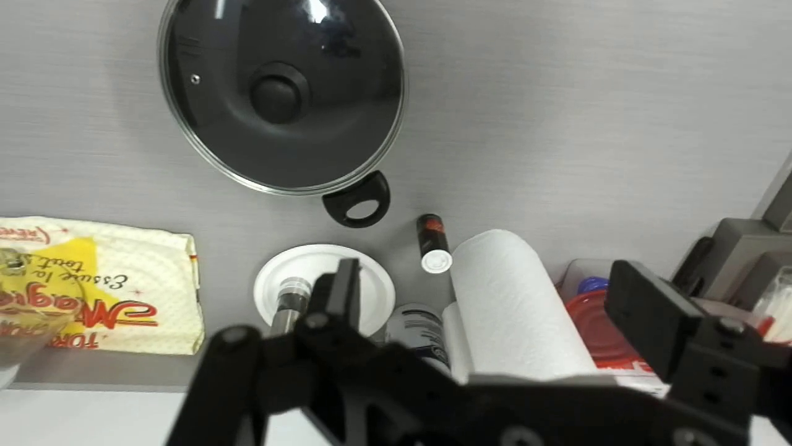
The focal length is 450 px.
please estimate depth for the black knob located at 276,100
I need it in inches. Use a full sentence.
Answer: In camera coordinates, the black knob located at 276,100 has a depth of 16.1in.
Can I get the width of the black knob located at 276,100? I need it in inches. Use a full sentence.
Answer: The black knob located at 276,100 is approximately 1.8in in width.
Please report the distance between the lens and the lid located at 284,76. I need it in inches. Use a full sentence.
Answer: Relative to the camera, the lid located at 284,76 sits at a depth of 16.0in.
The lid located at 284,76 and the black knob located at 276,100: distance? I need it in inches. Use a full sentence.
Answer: Measured point to point, the lid located at 284,76 and the black knob located at 276,100 are 0.9in apart.
